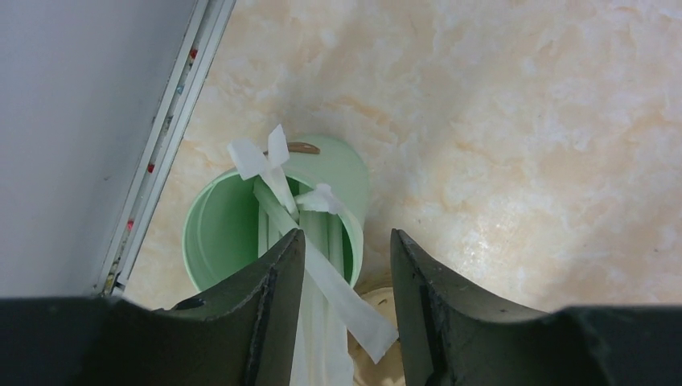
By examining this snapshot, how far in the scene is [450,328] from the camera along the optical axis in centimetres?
6.1

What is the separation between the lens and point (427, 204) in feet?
1.12

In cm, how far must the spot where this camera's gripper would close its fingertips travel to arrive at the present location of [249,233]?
14.5

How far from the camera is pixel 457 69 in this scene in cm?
30.4

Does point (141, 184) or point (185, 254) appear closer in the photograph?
point (185, 254)

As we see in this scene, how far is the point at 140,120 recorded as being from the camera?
14.56 inches

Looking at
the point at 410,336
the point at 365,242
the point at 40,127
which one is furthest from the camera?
the point at 365,242

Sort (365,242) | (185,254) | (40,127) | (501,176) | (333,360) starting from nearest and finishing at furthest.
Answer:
(333,360)
(185,254)
(40,127)
(501,176)
(365,242)

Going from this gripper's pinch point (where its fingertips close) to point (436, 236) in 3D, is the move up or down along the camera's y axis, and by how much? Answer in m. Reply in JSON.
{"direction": "down", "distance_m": 0.024}

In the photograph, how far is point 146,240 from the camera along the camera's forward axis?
0.39 metres

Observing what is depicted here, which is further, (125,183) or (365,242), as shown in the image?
(125,183)

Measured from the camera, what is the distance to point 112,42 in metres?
0.28

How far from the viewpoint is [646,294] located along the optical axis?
1.122ft

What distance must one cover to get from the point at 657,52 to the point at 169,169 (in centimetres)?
46.2

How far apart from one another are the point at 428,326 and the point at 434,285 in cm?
1.3

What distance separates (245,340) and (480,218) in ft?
1.03

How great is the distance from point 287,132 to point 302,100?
0.109ft

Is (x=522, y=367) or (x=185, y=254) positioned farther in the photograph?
(x=185, y=254)

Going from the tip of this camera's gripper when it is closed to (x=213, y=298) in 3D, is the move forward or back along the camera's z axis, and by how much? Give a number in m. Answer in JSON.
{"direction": "back", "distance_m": 0.071}

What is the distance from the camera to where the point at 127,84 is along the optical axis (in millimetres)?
322

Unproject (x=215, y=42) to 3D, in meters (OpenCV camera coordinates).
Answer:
(-0.128, -0.146, 0.335)

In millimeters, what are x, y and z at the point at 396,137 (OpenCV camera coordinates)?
(47, -52, 325)

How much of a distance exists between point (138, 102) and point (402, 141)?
27.0cm

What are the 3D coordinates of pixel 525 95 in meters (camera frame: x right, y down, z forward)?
(0.157, -0.086, 0.304)

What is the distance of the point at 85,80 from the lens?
0.28 m

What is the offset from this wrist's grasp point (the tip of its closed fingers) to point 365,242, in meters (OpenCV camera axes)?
(0.019, 0.031, 0.208)

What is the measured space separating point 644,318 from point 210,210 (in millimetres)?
218
